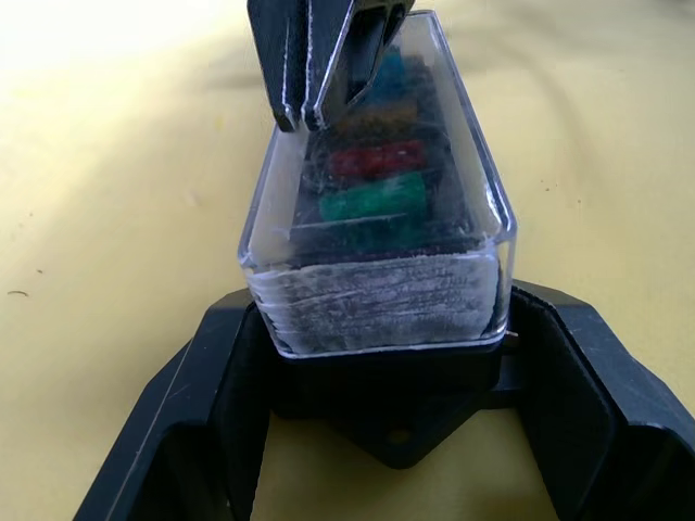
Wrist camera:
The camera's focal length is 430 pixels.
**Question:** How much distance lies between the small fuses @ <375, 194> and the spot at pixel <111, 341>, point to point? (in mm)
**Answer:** 79

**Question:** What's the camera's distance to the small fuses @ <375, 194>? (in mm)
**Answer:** 68

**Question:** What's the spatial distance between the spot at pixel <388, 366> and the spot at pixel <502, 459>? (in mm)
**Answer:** 33

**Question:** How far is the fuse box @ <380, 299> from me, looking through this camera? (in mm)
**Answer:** 62

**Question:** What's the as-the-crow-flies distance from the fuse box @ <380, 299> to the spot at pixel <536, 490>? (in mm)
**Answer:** 50

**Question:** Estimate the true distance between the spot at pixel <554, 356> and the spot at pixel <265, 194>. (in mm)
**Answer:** 52

